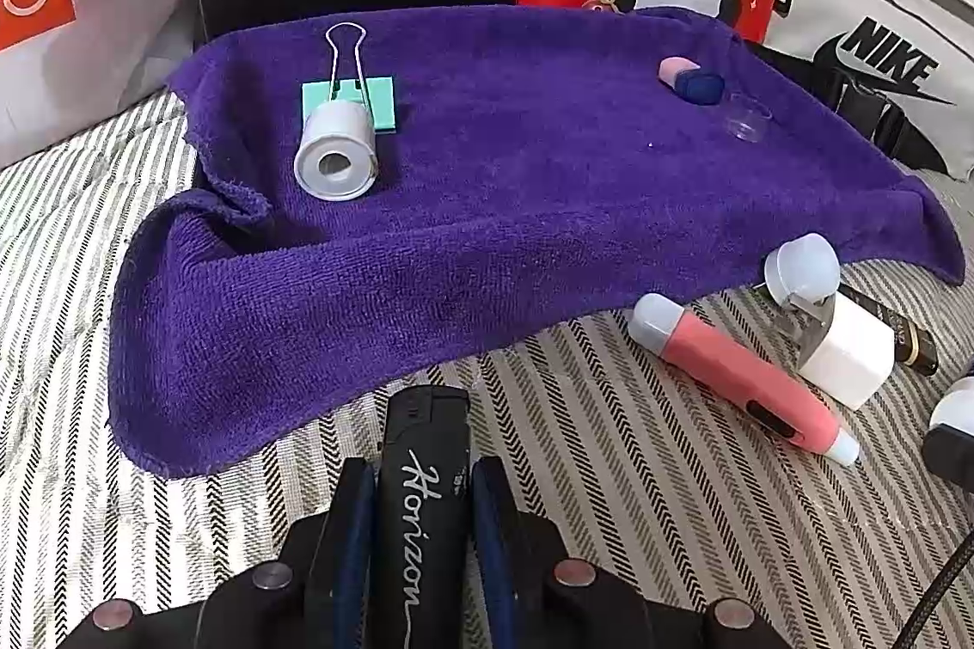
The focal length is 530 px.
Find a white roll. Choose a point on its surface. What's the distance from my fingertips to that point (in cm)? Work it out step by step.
Where the fingertips would meet: at (422, 478), depth: about 13.1 cm
White roll: at (334, 164), depth: about 18.3 cm
Ahead = object depth - fingertip depth = 18.3 - 13.1 = 5.2 cm
Right of the fingertips: about -3.2 cm
Down from the fingertips: about -9.9 cm
Total distance = sqrt(ahead^2 + right^2 + down^2) = sqrt(5.2^2 + (-3.2)^2 + (-9.9)^2) = 11.6 cm
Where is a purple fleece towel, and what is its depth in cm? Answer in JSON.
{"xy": [549, 184], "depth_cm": 19.9}
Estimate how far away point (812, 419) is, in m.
0.122
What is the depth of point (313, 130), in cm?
17.5
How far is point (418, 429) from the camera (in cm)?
12.5
